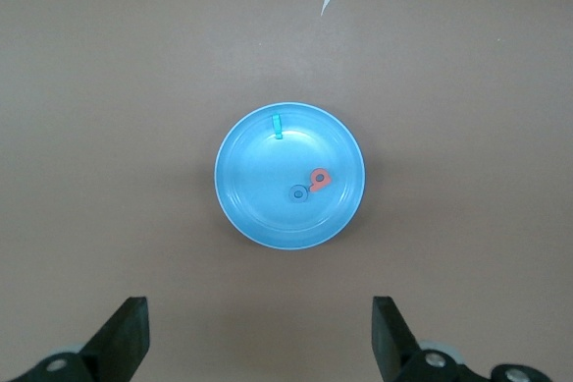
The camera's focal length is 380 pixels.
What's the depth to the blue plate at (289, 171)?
519 millimeters
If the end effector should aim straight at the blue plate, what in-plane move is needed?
Right by 15 millimeters; up by 17 millimeters
